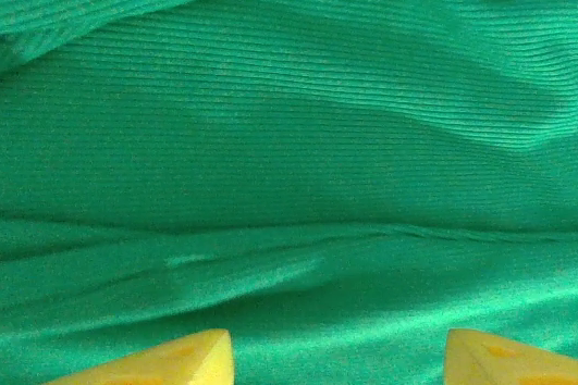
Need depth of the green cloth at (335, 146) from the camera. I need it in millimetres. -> From the viewpoint of this photo, the green cloth is 112 mm away.
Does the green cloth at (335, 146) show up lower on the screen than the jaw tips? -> No.
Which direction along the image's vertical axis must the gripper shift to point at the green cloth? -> In image space, the end effector points at the green cloth after moving up.
